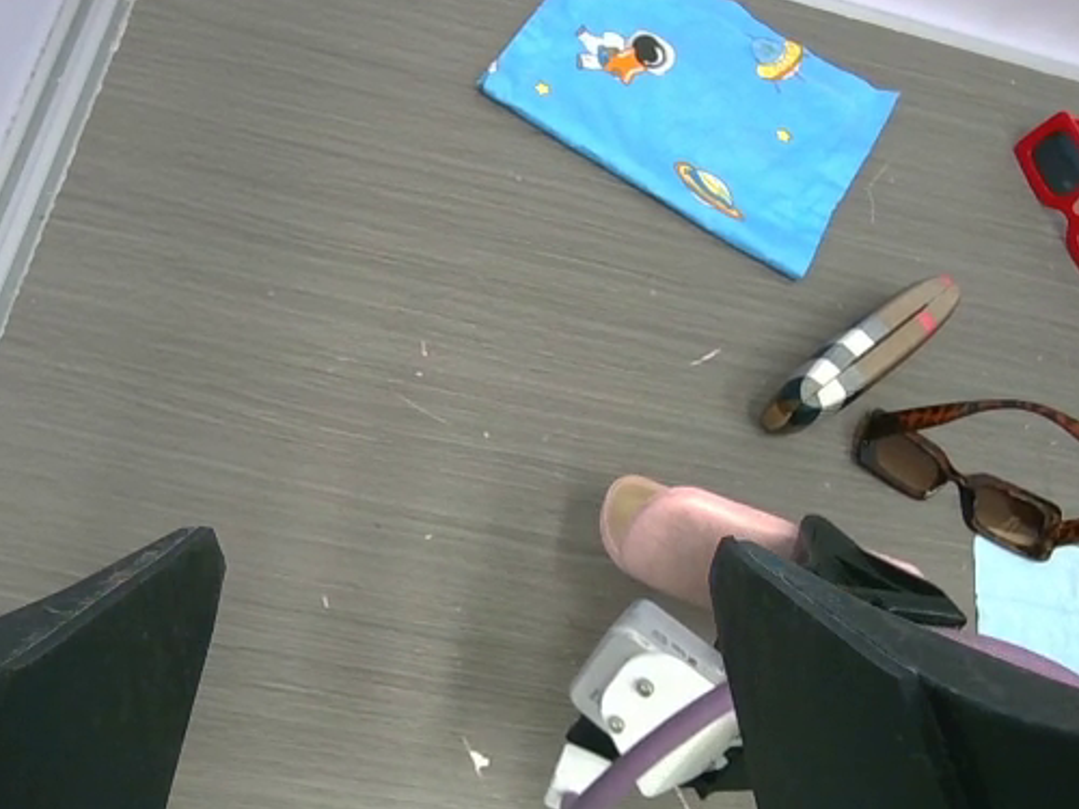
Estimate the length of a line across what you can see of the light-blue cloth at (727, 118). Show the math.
Physical size: about 26.2 cm
Edges: (539, 7), (848, 189)
Size in pixels = sqrt((848 - 539)^2 + (189 - 7)^2) = 359 px
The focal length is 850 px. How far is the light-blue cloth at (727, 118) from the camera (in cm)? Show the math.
Depth = focal length * physical size / size in pixels = 850 * 26.2 / 359 = 62.0 cm
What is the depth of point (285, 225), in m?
0.540
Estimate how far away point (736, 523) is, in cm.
39.5
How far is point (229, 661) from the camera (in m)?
0.459
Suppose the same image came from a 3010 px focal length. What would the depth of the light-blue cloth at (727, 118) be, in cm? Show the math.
Depth = focal length * physical size / size in pixels = 3010 * 26.2 / 359 = 219.7 cm
